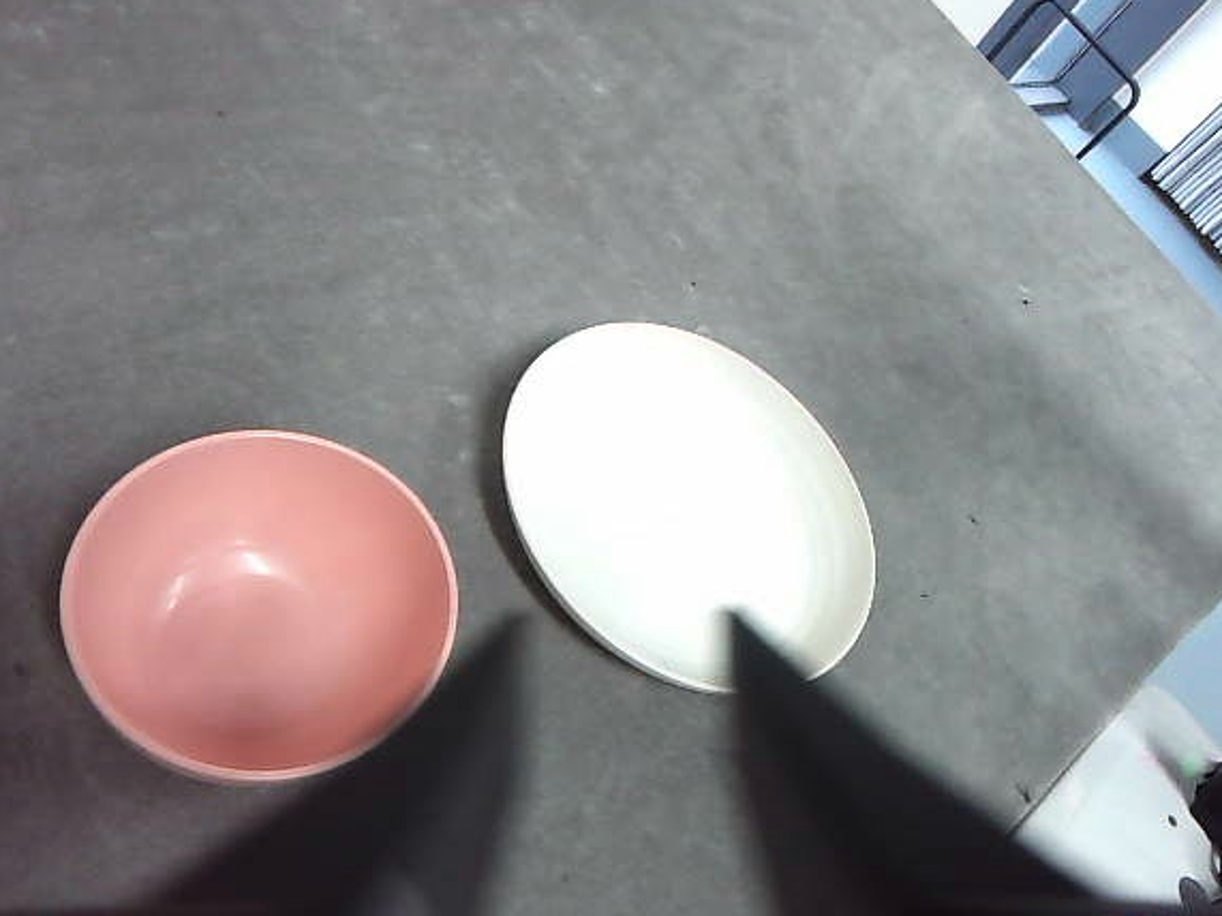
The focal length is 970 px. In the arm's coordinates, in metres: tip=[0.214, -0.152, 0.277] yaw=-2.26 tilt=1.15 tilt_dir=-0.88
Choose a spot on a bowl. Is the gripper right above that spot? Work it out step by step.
Bowl: at (255, 602)
Spot straight below the gripper: below the picture
Offset right in the picture ≈ -0.048 m
Offset up in the picture ≈ 0.126 m
Picture right, in the arm's axes = (cos(yaw), sin(yaw)) = (cos(-2.26), sin(-2.26)) = (-0.636, -0.772)
Picture up, in the arm's axes = (-sin(yaw), cos(yaw)) = (0.772, -0.636)
Move = offset right × picture right + offset up × picture up = -0.048 × (-0.636, -0.772) + 0.126 × (0.772, -0.636) = (0.128, -0.043) m
Goal = tip + move = (0.214, -0.152) + (0.128, -0.043) = (0.342, -0.195) m
Length of the move = √(0.128² + (-0.043)²) = 0.135 m
Lined up (within 0.02 m)? 0.135 ≥ 0.02, so no
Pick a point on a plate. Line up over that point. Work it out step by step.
Plate: at (685, 497)
Spot straight below the gripper: below the picture
Offset right in the picture ≈ 0.132 m
Offset up in the picture ≈ 0.232 m
Picture right, in the arm's axes = (cos(yaw), sin(yaw)) = (cos(-2.26), sin(-2.26)) = (-0.636, -0.772)
Picture up, in the arm's axes = (-sin(yaw), cos(yaw)) = (0.772, -0.636)
Move = offset right × picture right + offset up × picture up = 0.132 × (-0.636, -0.772) + 0.232 × (0.772, -0.636) = (0.095, -0.249) m
Goal = tip + move = (0.214, -0.152) + (0.095, -0.249) = (0.309, -0.401) m
Length of the move = √(0.095² + (-0.249)²) = 0.267 m
Lined up before the move (within 0.02 m)? 0.267 ≥ 0.02, so no
